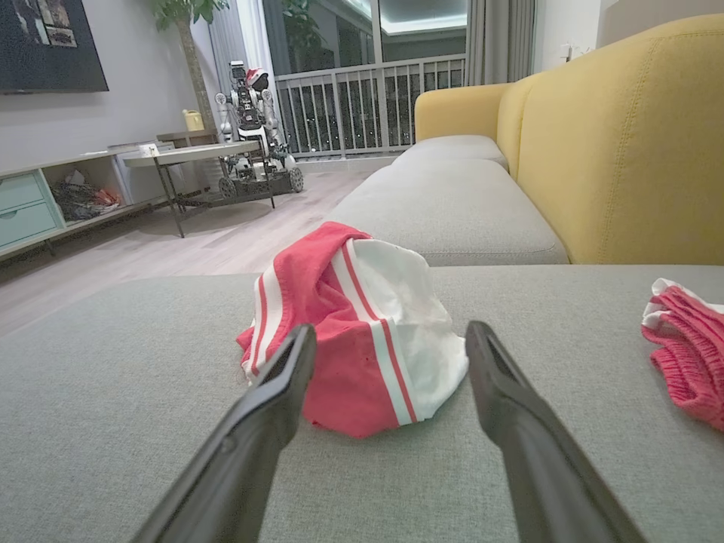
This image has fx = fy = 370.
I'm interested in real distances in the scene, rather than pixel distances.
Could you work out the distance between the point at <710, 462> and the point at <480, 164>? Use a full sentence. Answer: The vector from the point at <710, 462> to the point at <480, 164> has a length of 136 cm.
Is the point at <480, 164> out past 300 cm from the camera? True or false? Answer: False
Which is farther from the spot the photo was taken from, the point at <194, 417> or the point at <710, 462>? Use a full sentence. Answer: In this photo, of the point at <194, 417> and the point at <710, 462>, the more distant one is the point at <194, 417>.
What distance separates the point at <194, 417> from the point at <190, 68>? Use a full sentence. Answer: A string stretched from the point at <194, 417> to the point at <190, 68> would measure 388 cm.
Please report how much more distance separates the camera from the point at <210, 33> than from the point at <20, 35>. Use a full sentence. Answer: Compared with the point at <20, 35>, the point at <210, 33> is farther from the lens by 156 cm.
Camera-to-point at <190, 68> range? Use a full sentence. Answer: The camera sees the point at <190, 68> at a depth of 341 cm.
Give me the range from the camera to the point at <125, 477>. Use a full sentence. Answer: Measured from the camera, the point at <125, 477> is 25 cm away.
